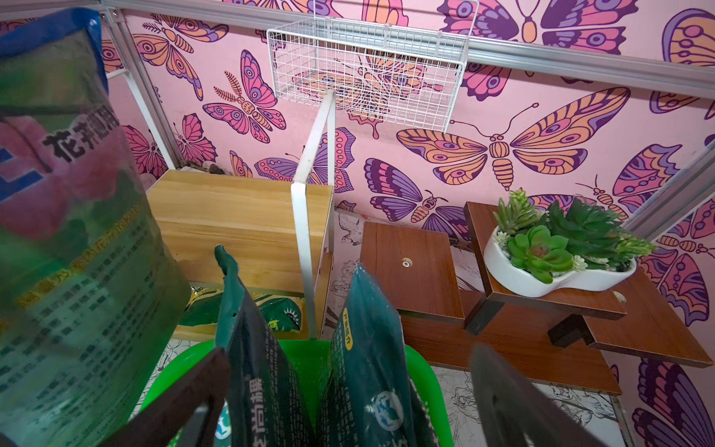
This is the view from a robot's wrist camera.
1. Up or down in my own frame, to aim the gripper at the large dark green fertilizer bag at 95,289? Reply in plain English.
Move down.
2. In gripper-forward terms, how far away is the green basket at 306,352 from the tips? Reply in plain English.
Still 18.5 centimeters.
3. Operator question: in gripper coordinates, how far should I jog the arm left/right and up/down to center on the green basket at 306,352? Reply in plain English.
You'd move 6.7 centimeters left and 24.0 centimeters down.
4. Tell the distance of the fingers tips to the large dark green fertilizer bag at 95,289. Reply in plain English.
Estimated at 17.8 centimeters.
